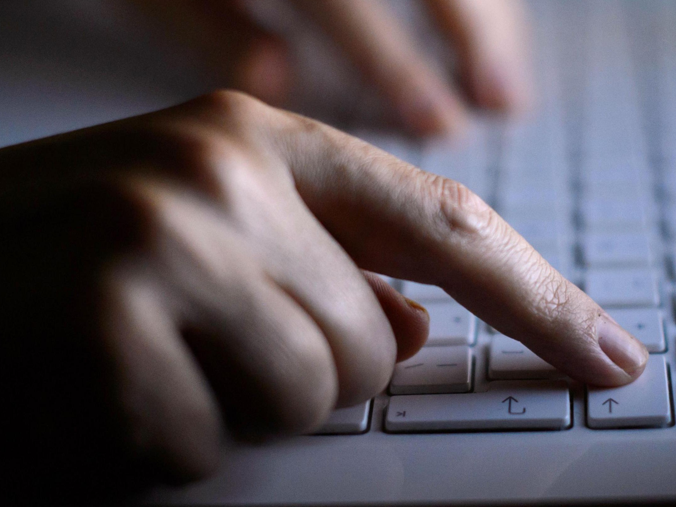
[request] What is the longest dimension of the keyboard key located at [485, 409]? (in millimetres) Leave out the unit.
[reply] 38
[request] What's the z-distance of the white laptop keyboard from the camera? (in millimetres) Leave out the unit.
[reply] 282
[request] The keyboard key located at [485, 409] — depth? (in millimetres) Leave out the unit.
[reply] 222
